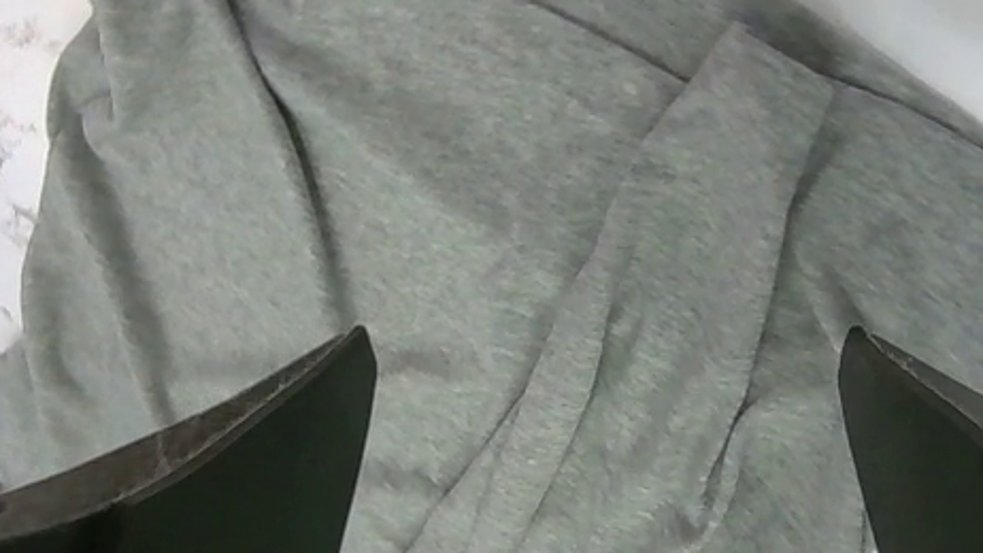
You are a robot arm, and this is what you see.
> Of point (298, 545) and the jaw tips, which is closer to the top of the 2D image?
the jaw tips
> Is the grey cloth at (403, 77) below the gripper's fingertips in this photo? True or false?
false
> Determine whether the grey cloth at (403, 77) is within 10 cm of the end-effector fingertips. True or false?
false
